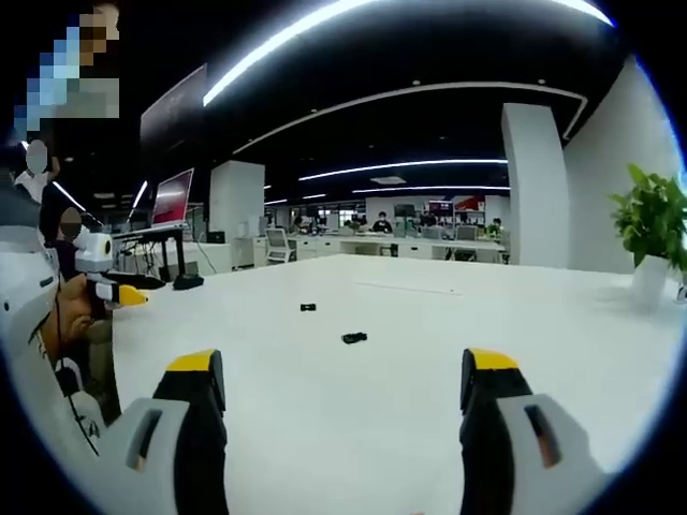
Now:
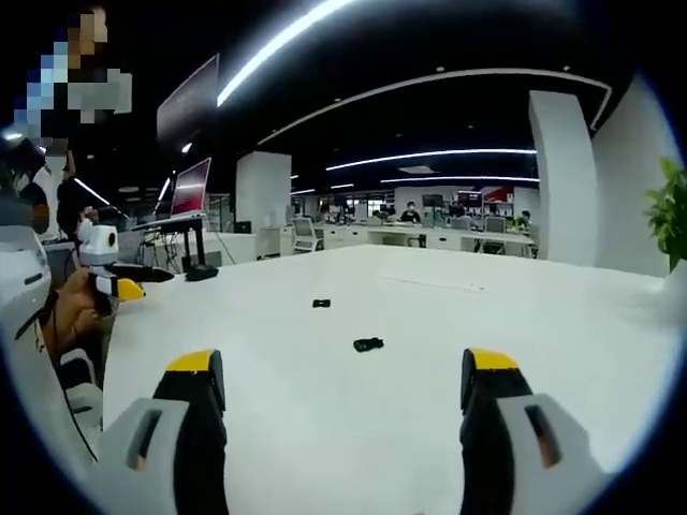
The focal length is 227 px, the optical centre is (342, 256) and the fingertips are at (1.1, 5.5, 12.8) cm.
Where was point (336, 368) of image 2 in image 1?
[326, 369]
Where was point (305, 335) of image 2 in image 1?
[295, 337]
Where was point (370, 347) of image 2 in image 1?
[357, 344]
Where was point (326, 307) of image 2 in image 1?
[313, 311]
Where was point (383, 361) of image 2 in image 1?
[372, 361]
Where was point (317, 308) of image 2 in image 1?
[304, 312]
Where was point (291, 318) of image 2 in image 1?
[280, 321]
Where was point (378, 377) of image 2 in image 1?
[368, 377]
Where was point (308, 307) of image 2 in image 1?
[296, 311]
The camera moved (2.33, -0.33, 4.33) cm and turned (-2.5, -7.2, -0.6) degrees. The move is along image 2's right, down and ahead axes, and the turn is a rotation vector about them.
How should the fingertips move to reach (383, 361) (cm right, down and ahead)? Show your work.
In image 1: (372, 361)
Lens distortion: too large to triangulate
Depth ≈ 21.7 cm
Right of the camera ≈ 4.3 cm
Down from the camera ≈ 10.9 cm
Offset = (right, down, depth) - fingertips = (4.3, 10.9, 21.7) - (1.1, 5.5, 12.8) = (3.2, 5.4, 8.9) cm
Is that point where the fingertips would close? no
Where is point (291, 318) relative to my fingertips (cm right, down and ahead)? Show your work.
In image 1: (280, 321)
Lens distortion: too large to triangulate
Depth ≈ 32.6 cm
Right of the camera ≈ -7.7 cm
Down from the camera ≈ 9.2 cm
Offset = (right, down, depth) - fingertips = (-7.7, 9.2, 32.6) - (1.1, 5.5, 12.8) = (-8.8, 3.7, 19.8) cm
Is that point where the fingertips would close? no
